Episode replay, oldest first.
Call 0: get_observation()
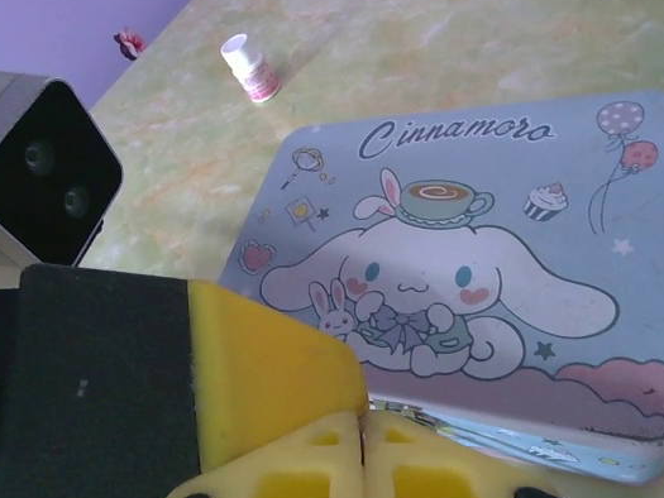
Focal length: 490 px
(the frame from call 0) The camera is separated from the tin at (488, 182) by 18.5 centimeters.
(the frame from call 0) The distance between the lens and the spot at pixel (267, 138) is 39.5 centimeters.
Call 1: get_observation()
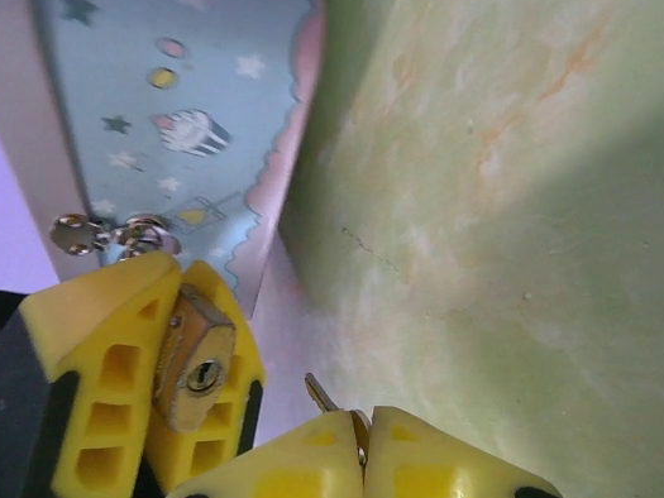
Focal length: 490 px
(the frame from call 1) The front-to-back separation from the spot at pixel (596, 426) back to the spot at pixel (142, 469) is 6.3 centimeters.
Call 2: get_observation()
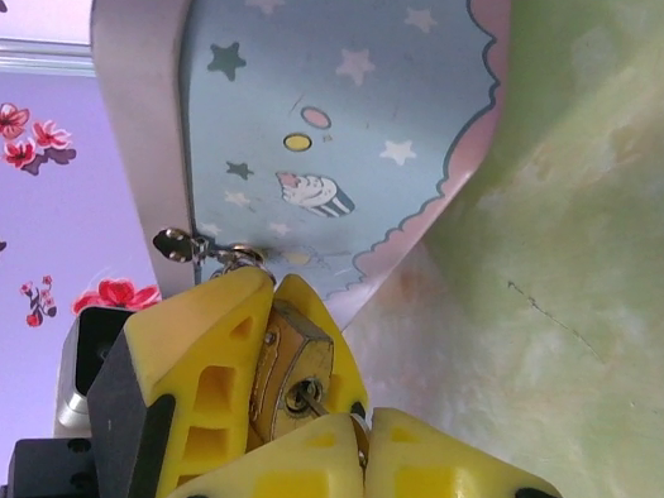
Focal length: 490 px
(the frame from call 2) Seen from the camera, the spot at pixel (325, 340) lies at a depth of 11.3 centimeters.
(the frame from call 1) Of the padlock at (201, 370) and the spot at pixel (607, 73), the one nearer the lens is the spot at pixel (607, 73).
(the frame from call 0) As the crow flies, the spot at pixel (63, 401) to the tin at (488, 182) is 15.5 centimeters.
